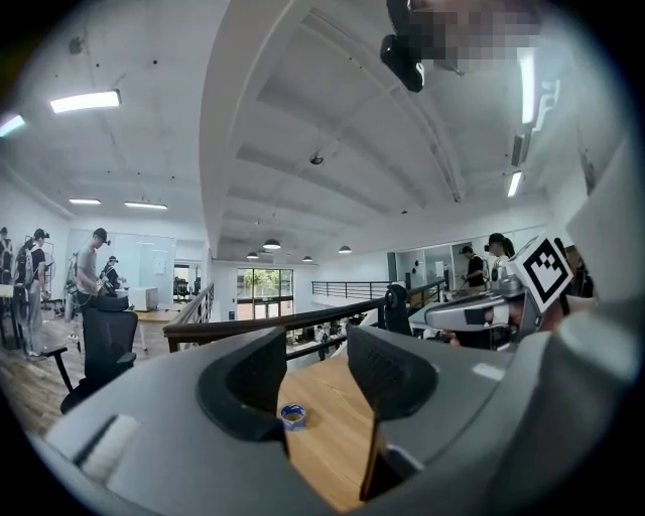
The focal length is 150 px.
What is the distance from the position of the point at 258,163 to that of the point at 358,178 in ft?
8.04

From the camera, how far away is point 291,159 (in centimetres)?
297.1

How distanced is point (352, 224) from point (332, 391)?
21.050 ft

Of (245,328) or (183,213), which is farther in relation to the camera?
(183,213)

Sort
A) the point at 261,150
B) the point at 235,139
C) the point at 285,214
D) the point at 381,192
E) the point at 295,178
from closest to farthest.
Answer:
the point at 235,139, the point at 261,150, the point at 295,178, the point at 381,192, the point at 285,214

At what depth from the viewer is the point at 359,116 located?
1.86m

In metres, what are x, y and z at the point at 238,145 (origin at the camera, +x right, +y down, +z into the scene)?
(-1.537, -2.089, 2.310)

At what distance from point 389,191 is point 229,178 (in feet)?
14.66

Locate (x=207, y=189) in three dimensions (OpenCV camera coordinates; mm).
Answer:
(-1262, -739, 1403)

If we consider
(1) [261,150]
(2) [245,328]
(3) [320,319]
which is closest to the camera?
(2) [245,328]

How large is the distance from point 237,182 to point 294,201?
182.8cm

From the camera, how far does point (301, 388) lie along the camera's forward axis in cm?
53.5

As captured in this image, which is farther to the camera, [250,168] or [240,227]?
[240,227]

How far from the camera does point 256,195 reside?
13.637ft

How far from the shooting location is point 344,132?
7.261 feet

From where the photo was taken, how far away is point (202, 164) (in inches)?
39.48

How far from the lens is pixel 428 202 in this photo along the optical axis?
14.539 feet

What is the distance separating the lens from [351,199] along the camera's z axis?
14.702ft

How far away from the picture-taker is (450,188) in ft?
10.36

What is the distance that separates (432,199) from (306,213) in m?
4.33

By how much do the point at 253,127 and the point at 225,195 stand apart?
7.619 feet

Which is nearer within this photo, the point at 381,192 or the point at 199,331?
the point at 199,331

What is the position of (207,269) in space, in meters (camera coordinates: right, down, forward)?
(-3.515, 0.438, 4.124)
